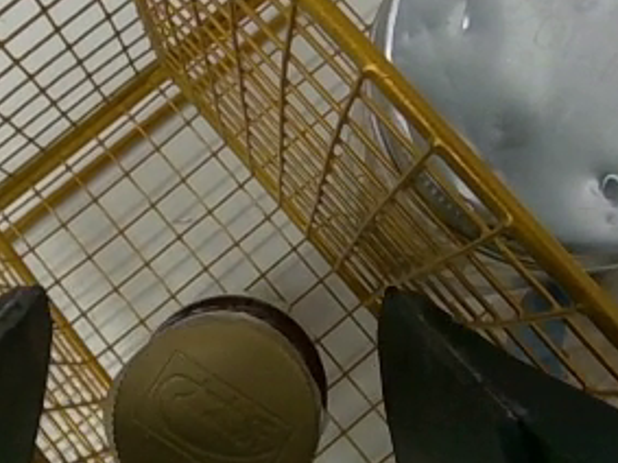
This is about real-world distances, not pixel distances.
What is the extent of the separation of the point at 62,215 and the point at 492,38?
216 millimetres

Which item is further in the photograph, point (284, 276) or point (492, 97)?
point (284, 276)

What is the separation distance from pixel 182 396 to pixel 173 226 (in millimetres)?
192

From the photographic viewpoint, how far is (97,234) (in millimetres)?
303

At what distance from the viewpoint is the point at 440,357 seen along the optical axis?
0.12 m

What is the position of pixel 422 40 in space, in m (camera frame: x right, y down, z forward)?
(0.016, -0.027, 0.122)

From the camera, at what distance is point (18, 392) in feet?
0.42

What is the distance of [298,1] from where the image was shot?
0.11 m

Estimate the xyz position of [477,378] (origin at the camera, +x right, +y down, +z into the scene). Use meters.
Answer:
(0.019, 0.017, 0.102)

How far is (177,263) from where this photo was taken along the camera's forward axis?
301 millimetres

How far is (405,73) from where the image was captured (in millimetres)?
122

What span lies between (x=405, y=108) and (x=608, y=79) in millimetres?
32

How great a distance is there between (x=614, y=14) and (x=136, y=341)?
21.4 cm

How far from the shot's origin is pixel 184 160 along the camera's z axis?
307 millimetres

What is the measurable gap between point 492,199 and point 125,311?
0.699 feet

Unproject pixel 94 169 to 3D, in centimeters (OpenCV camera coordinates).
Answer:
(-7.8, -2.3, 30.5)

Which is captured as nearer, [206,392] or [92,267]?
[206,392]

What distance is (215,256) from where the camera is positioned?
0.30m

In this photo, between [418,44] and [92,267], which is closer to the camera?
[418,44]

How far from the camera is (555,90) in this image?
120mm
